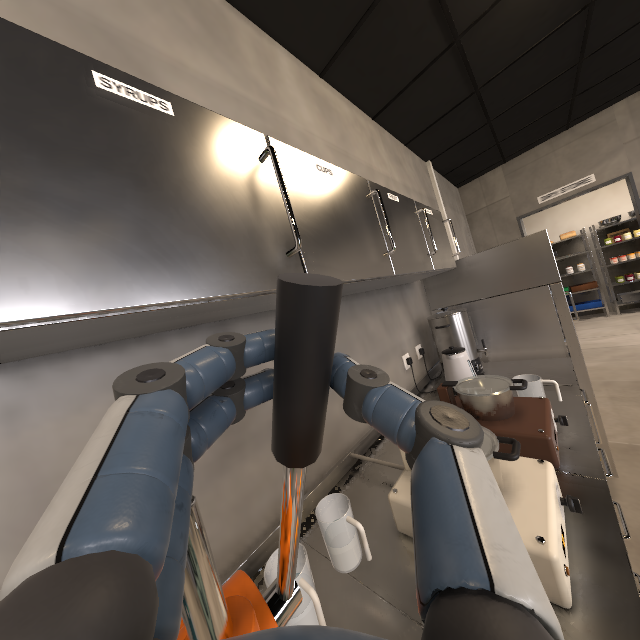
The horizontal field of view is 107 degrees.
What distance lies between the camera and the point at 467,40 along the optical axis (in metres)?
1.427

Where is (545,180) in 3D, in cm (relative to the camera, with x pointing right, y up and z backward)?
(290.6, 179.8, -303.6)

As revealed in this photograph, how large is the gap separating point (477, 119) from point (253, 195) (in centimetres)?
281.4

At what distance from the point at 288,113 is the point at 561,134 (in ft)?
12.417

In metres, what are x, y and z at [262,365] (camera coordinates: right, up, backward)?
(-0.185, -0.146, -0.757)

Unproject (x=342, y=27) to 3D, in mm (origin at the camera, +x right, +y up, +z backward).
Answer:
(113, 1468, -1182)

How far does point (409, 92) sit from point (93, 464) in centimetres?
241.4

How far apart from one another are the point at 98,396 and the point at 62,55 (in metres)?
0.552

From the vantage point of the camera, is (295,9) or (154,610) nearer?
(154,610)

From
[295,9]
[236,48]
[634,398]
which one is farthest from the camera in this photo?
[634,398]

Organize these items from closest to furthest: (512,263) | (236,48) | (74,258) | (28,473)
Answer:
(74,258) → (28,473) → (236,48) → (512,263)

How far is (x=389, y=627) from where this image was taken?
0.434 meters

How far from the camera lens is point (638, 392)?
2181mm

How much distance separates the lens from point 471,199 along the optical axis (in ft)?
11.773

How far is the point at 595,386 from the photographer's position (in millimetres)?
2458

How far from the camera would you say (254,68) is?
101.4 cm

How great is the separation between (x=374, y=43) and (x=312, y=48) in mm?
358

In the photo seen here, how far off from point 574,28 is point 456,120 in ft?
2.399

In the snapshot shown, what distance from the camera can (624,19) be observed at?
1590mm

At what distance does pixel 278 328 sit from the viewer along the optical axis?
3.90 inches

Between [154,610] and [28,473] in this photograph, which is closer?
[154,610]

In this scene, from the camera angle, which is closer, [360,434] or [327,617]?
[327,617]

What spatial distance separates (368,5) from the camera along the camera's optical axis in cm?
112.5
